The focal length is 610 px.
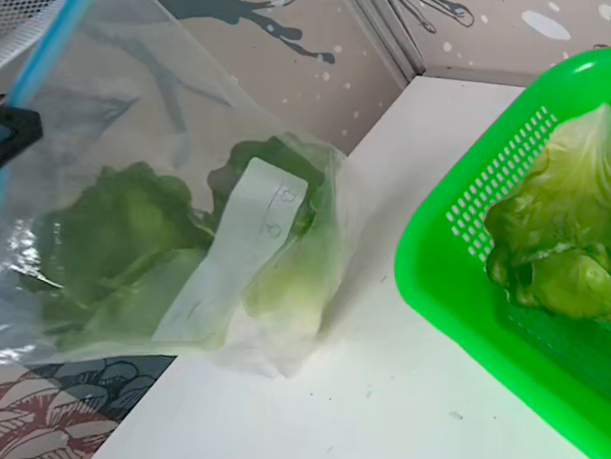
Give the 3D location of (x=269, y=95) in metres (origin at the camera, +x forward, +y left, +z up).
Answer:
(0.820, 0.040, 0.162)

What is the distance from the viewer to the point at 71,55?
416mm

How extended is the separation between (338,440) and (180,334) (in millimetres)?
150

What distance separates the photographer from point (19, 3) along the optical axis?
25.31 inches

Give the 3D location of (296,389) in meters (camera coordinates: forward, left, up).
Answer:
(0.611, 0.000, -0.135)

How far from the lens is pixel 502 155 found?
49.4 cm

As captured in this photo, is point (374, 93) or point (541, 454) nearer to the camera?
point (541, 454)

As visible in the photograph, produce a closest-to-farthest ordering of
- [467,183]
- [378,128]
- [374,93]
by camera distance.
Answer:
[467,183] → [378,128] → [374,93]

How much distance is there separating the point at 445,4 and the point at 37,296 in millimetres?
537

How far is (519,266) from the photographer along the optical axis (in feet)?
1.407

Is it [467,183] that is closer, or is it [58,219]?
[58,219]

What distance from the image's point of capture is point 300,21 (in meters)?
0.815

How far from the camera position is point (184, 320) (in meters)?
0.507

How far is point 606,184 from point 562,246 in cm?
5.7

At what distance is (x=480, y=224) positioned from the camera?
0.504 metres

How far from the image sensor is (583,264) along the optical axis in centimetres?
39.0

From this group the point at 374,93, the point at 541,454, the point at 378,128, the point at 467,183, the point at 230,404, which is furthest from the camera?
the point at 374,93

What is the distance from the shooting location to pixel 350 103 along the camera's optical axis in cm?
87.5

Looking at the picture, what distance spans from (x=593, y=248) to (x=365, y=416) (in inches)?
9.61

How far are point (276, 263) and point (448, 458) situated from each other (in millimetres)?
205

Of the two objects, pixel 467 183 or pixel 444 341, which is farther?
pixel 444 341

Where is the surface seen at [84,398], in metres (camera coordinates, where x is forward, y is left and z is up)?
(0.802, 0.221, -0.165)

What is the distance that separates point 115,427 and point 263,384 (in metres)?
0.252
